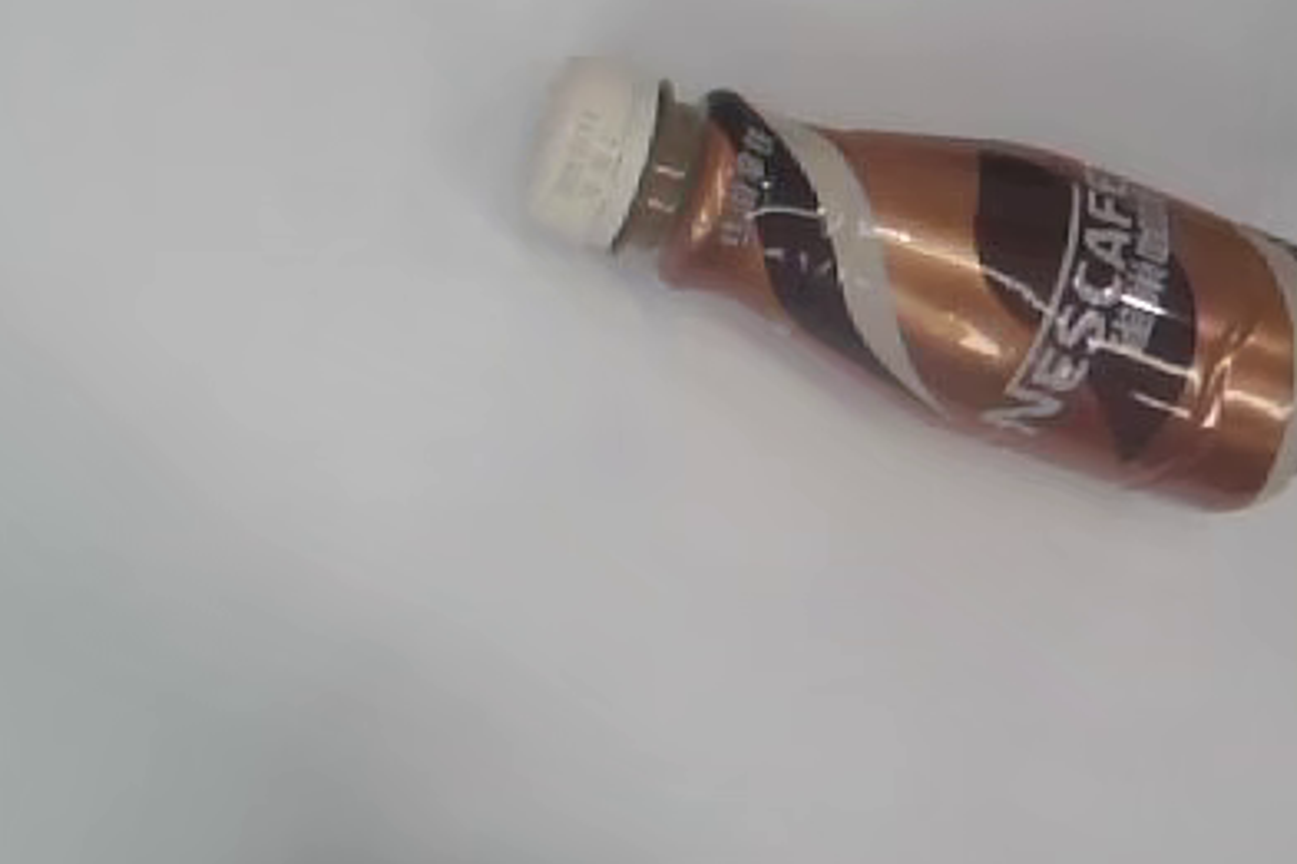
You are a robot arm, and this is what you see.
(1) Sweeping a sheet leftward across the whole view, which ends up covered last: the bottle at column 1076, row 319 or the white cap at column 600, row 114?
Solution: The white cap
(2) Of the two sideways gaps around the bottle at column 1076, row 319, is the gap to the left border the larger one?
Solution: Yes
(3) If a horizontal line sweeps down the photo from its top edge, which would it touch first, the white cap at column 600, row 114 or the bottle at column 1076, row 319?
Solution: The white cap
